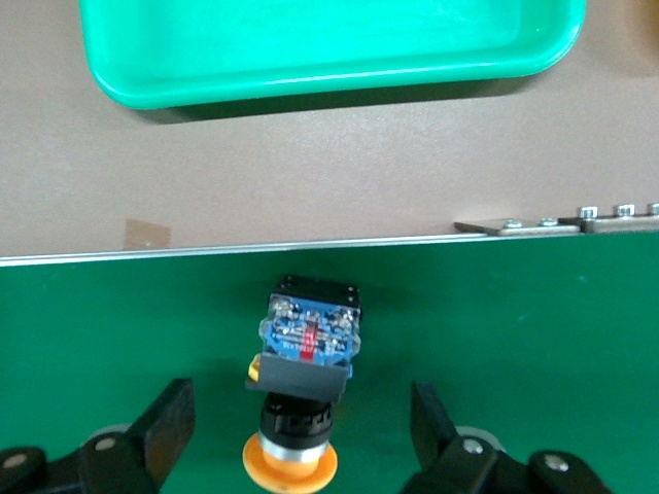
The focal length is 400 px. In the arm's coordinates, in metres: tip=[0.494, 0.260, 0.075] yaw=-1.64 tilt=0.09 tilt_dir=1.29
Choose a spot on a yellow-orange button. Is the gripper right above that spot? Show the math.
Yellow-orange button: at (292, 474)
Going straight down, the gripper lands at: (305, 393)
Error right in the image ≈ -0.002 m
Error up in the image ≈ -0.022 m
Image right, in the arm's axes = (cos(yaw), sin(yaw)) = (cos(-1.64), sin(-1.64)) = (-0.069, -0.998)
Image up, in the arm's axes = (-sin(yaw), cos(yaw)) = (0.998, -0.069)
Move = error right × image right + error up × image up = -0.002 × (-0.069, -0.998) + (-0.022) × (0.998, -0.069) = (-0.022, 0.004) m
New position = tip + move = (0.494, 0.260) + (-0.022, 0.004) = (0.472, 0.264) m
Length of the move = √((-0.022)² + 0.004²) = 0.022 m
Lined up (within 0.02 m)? 0.022 ≥ 0.02, so no
